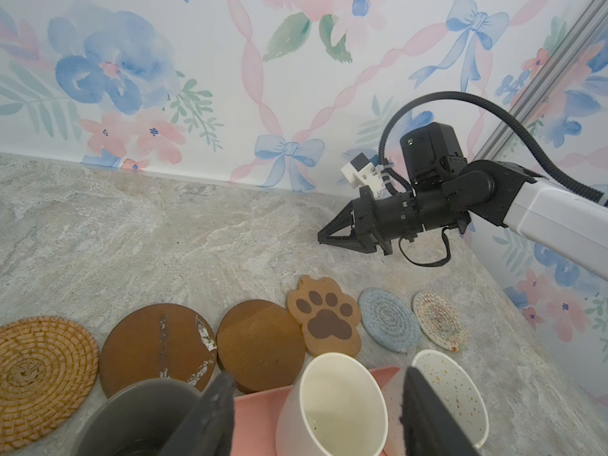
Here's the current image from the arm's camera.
In gripper coordinates, how is the grey cup at (132, 416) offset from the fingertips? Give it in centimetres.
12.7 left / 13.8 down / 7.9 forward
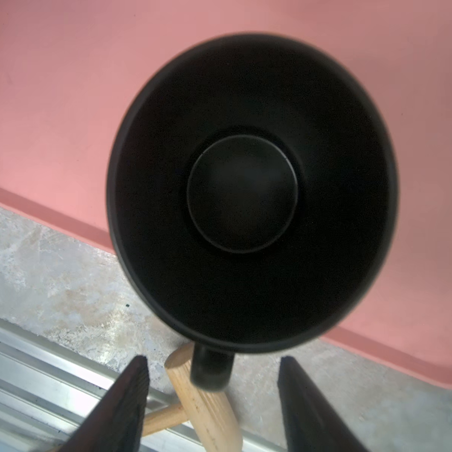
In gripper coordinates, how is the black mug at (243, 196) offset from the fingertips? Give it in centimetres.
2.0 right / 3.1 up / 8.7 forward
